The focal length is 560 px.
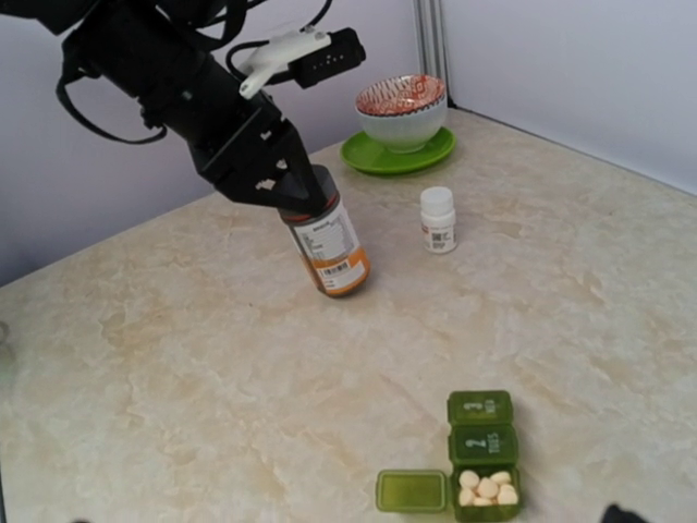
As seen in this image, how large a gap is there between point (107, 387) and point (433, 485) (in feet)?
0.963

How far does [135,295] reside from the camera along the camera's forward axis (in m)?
0.558

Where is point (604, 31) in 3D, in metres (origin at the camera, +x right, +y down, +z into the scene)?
(0.310, -0.273, 0.593)

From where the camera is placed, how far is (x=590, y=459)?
325mm

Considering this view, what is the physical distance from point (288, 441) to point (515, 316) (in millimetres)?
209

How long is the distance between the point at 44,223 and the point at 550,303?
2.002ft

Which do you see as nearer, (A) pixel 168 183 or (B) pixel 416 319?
(B) pixel 416 319

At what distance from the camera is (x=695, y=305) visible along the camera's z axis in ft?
1.364

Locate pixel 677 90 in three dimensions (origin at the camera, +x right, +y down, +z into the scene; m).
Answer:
(0.369, -0.188, 0.543)

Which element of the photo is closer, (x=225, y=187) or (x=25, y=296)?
(x=225, y=187)

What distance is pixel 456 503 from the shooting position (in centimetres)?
29.8

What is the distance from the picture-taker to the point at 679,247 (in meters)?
0.479

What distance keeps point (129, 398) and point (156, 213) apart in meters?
0.374

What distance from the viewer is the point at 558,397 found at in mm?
371

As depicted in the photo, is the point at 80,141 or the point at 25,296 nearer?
the point at 25,296

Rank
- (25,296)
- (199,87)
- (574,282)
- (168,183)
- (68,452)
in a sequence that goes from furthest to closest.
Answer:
(168,183) > (25,296) > (574,282) > (68,452) > (199,87)

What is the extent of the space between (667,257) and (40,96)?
0.704 meters

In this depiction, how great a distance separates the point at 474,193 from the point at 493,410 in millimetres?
330

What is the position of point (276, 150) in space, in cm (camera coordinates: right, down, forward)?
(-4.5, -7.4, 36.7)

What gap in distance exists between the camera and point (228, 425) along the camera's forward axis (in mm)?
398

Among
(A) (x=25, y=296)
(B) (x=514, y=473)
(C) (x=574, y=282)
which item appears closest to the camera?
(B) (x=514, y=473)

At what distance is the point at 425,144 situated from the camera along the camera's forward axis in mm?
717

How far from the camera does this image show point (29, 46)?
57.2 centimetres
